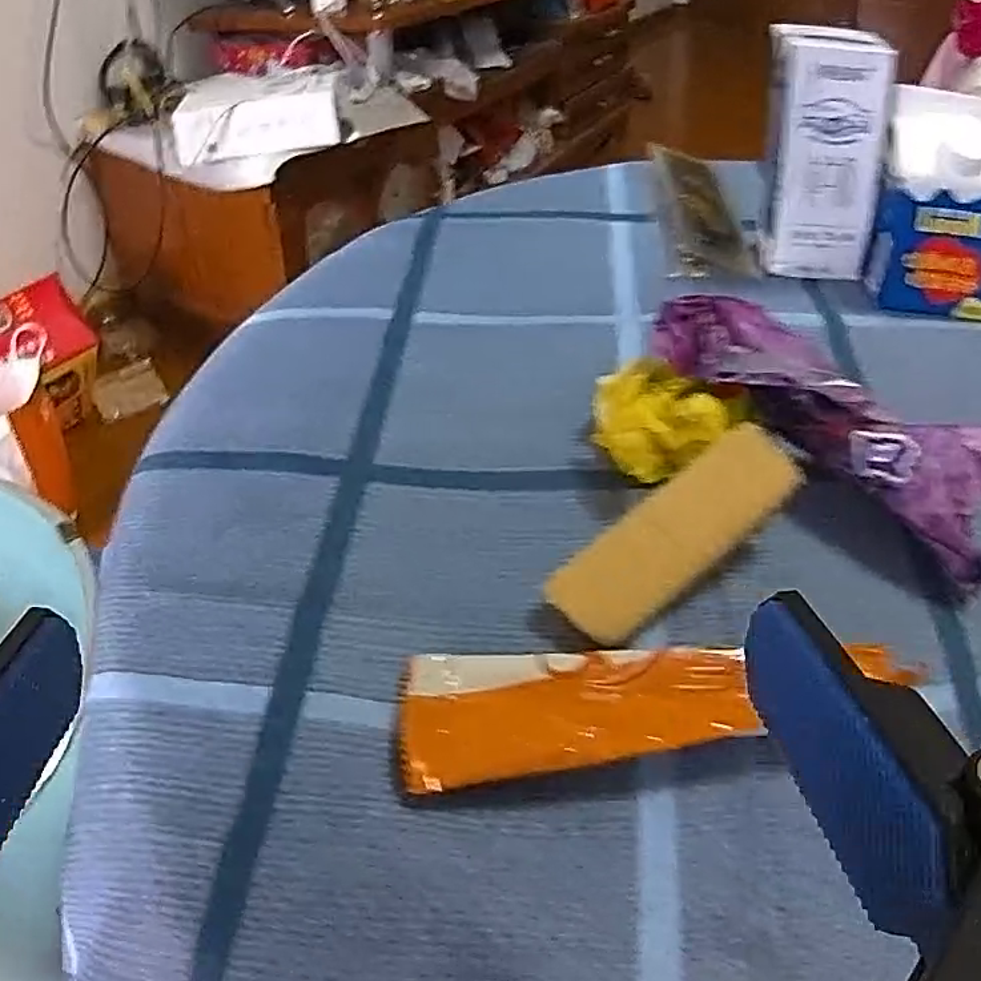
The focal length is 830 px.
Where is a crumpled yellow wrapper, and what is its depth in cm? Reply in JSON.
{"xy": [650, 417], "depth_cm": 27.1}
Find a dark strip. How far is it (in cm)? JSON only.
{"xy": [703, 210], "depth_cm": 43.4}
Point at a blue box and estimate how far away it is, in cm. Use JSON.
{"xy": [943, 257], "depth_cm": 34.8}
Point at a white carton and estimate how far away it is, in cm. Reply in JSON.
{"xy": [829, 151], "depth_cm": 36.0}
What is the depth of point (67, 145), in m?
1.386
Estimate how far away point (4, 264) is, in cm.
134.8
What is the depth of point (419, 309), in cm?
39.3
